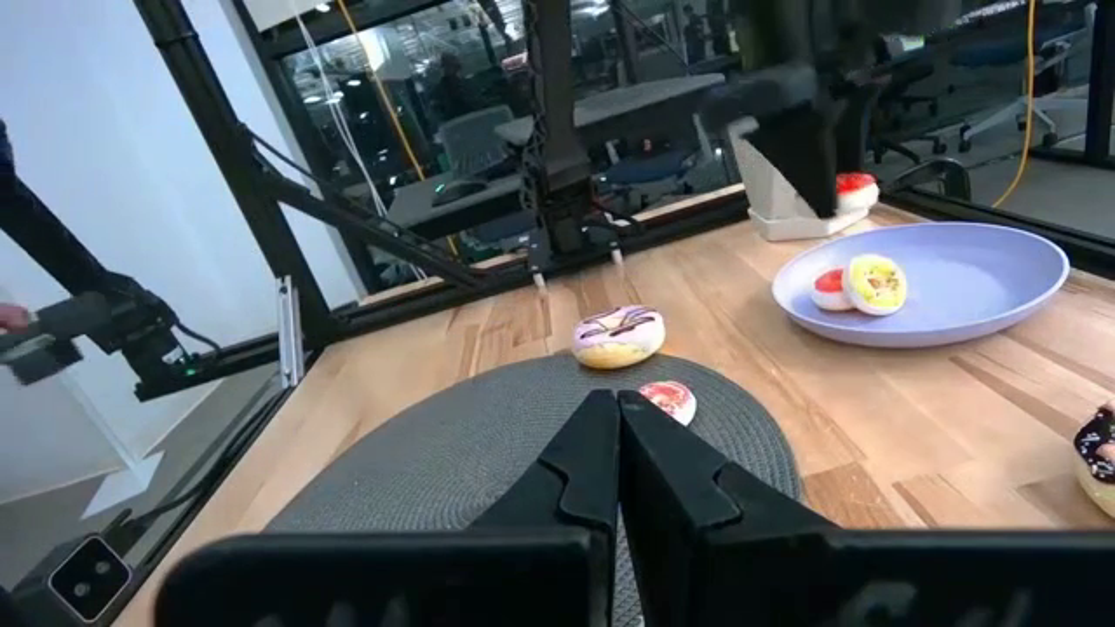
For a two-finger grasp, how wide is the donut at <621, 333>?
(a) 16.2cm
(b) 7.9cm
(b)

need distance the lavender plate at <985, 270> to the donut at <621, 333>
(a) 18.7cm
(b) 28.7cm
(c) 12.2cm
(d) 44.1cm
(b)

